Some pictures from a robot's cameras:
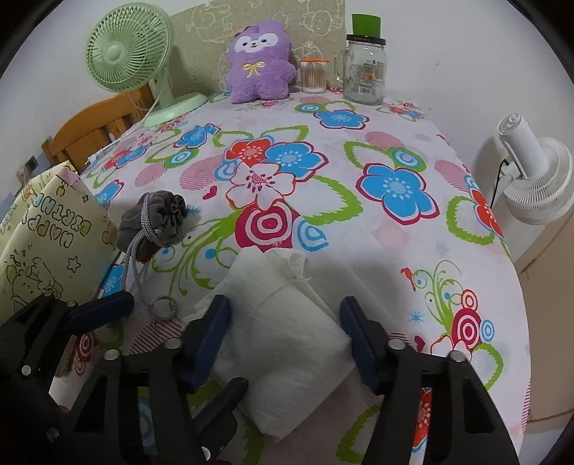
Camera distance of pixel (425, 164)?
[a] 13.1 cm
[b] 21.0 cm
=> b
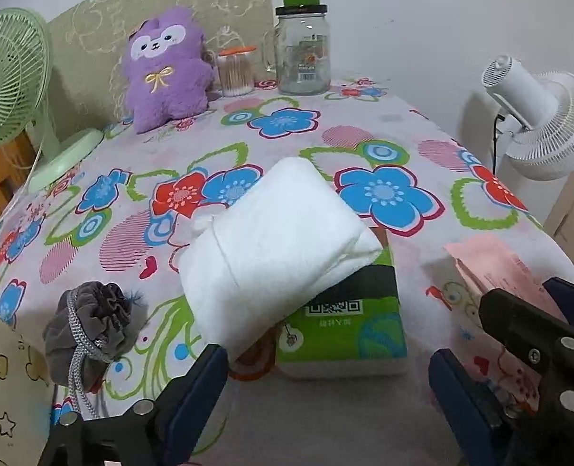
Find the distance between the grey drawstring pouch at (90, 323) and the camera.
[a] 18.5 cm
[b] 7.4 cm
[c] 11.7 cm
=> c
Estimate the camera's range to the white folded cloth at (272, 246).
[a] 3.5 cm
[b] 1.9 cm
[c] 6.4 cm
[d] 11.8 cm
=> d
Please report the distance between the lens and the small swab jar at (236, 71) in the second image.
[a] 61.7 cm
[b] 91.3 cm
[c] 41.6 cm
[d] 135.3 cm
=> c
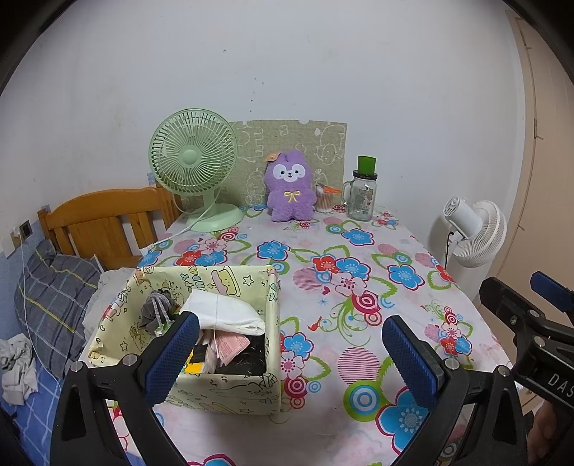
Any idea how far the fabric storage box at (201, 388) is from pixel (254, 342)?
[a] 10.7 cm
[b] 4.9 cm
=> a
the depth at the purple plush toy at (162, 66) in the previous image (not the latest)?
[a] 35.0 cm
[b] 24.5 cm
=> a
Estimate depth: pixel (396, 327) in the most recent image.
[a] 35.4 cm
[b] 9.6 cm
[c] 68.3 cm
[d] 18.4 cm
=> b
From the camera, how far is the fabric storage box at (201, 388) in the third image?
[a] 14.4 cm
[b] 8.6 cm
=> a
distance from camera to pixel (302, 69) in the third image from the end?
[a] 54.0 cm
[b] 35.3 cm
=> b
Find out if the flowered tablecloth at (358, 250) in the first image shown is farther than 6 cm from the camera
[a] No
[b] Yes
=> b
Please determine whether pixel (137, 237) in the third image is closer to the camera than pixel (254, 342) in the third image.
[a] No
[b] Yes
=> a
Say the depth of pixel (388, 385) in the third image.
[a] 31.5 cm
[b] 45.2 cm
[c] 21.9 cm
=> c
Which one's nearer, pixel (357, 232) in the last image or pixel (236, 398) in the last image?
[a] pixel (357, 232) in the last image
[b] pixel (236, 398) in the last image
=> b
